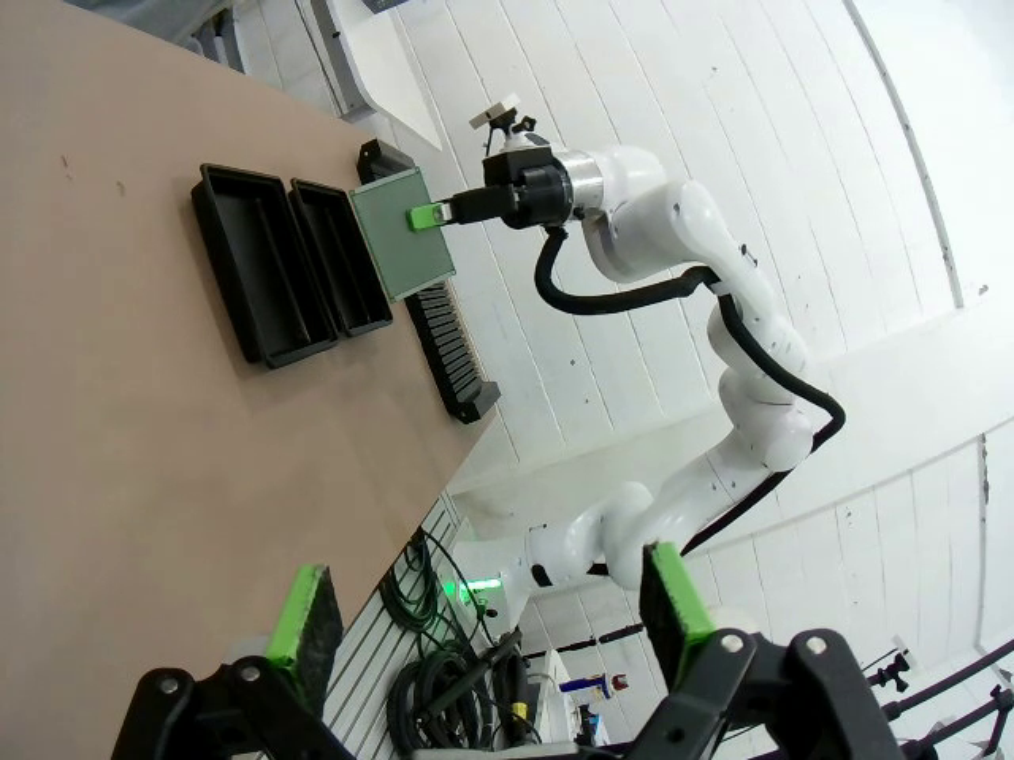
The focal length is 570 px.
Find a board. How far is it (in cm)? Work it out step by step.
Position in the image: (400, 236)
Endpoints: (382, 179), (423, 289)
Apparent size = √((423 − 382)² + (289 − 179)²) = 117 px
Real size ≈ 11.9 cm
Depth = focal length × real size ÷ apparent size = 570 × 11.9 ÷ 117 = 58.0 cm
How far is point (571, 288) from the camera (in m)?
2.039
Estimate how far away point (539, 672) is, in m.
1.200
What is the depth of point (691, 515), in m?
0.879
